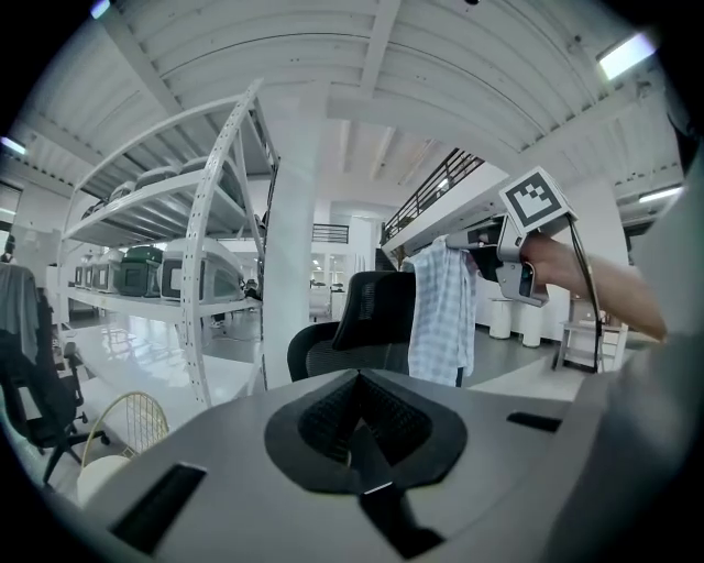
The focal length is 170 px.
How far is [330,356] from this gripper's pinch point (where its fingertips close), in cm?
27.3

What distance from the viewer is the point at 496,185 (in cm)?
163.4

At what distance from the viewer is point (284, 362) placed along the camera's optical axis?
80.2 cm

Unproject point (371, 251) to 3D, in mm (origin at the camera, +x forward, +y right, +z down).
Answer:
(2838, 299, -590)

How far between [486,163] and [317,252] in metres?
5.20

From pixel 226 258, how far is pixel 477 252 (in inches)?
29.96

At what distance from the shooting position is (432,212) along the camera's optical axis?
121.90 inches

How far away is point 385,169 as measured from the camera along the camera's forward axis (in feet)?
17.74

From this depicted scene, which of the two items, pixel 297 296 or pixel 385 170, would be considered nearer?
pixel 297 296

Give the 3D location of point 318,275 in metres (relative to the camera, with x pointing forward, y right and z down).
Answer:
(5.870, -1.270, -0.351)

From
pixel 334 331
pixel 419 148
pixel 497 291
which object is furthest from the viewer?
pixel 419 148

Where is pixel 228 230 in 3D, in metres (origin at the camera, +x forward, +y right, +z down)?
(0.850, -0.768, -0.337)

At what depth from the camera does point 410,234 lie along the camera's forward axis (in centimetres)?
407.7

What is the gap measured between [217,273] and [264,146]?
74.8 cm

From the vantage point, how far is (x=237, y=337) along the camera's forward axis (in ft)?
7.49

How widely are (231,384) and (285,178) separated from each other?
1088mm

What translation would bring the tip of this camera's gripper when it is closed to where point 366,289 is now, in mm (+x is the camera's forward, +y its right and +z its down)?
(229, 18, -44)

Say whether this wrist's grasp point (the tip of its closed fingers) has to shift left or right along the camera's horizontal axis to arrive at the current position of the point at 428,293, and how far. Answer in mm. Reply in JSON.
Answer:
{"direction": "right", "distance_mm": 129}

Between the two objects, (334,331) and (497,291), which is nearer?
(334,331)

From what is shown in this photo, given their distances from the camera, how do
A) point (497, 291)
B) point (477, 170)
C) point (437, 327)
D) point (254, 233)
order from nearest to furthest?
point (437, 327) < point (254, 233) < point (477, 170) < point (497, 291)

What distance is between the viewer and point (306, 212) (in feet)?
2.72

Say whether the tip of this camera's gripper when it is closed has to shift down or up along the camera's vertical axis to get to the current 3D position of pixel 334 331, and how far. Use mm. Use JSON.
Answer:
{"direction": "down", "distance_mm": 50}

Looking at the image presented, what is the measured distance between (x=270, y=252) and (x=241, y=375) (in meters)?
0.65

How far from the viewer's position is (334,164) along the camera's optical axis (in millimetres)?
5317

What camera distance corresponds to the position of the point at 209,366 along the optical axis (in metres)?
0.69

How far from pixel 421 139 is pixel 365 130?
166.7 cm

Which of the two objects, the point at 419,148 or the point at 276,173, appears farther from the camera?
the point at 419,148
